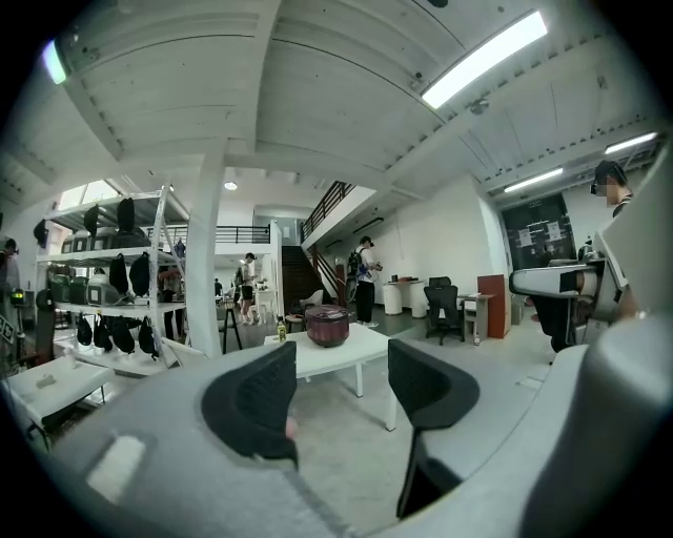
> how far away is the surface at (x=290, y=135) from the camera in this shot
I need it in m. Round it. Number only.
1.5
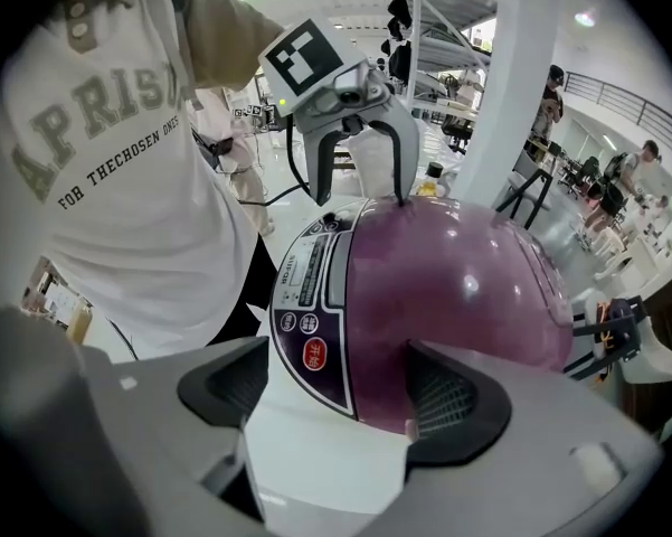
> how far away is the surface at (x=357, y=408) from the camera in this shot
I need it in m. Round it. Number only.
0.1
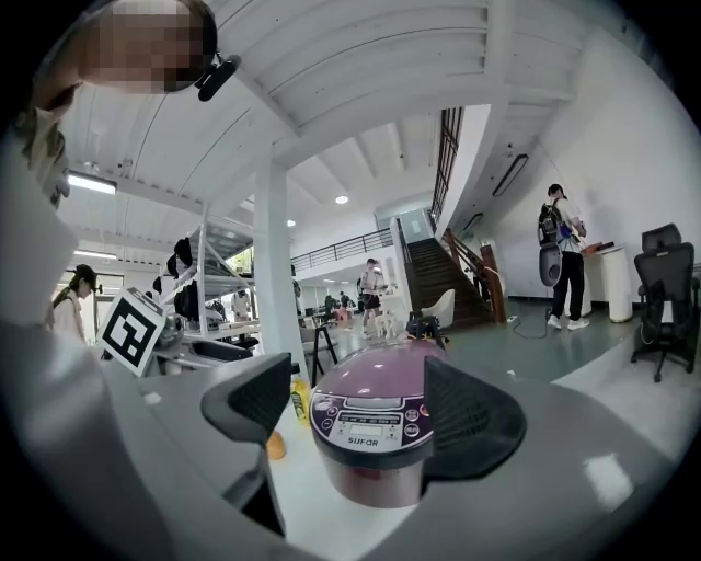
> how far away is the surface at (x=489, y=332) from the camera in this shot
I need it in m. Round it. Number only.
2.0
